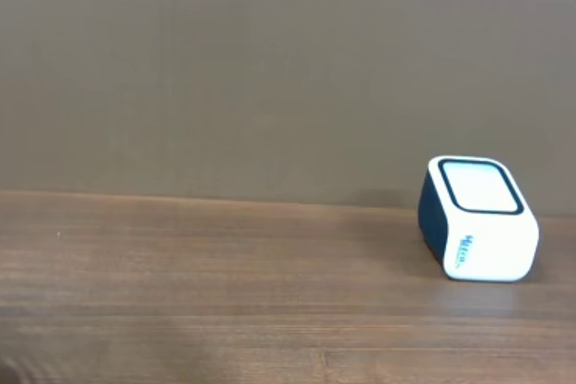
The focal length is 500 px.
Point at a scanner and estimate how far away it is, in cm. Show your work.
Location: (479, 219)
Endpoints: (418, 219), (534, 219)
Apparent size = 534 − 418 = 116 px
True size ≈ 11.1 cm
Distance = focal length × true size / apparent size = 500 × 11.1 / 116 = 47.8 cm
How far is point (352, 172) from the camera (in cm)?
61.1
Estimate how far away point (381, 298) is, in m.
0.46
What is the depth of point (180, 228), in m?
0.55
